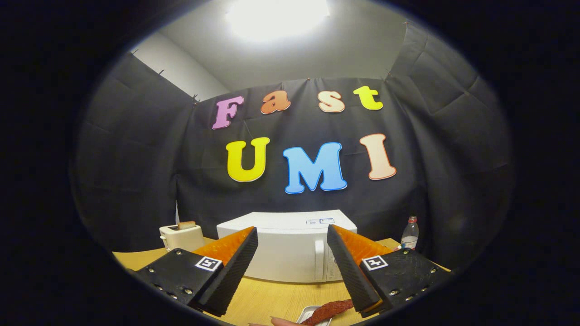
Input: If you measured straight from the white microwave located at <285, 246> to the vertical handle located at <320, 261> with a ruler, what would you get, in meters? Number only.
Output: 0.10
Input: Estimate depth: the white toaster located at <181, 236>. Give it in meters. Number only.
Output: 0.43
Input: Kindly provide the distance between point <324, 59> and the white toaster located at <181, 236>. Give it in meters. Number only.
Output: 2.64
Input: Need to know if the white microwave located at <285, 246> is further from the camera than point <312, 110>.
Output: No
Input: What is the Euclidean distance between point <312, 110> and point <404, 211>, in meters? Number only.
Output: 0.90
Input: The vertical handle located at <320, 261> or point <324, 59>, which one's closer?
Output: vertical handle located at <320, 261>
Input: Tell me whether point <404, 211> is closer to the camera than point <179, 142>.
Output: Yes
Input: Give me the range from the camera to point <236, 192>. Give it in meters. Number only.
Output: 0.84
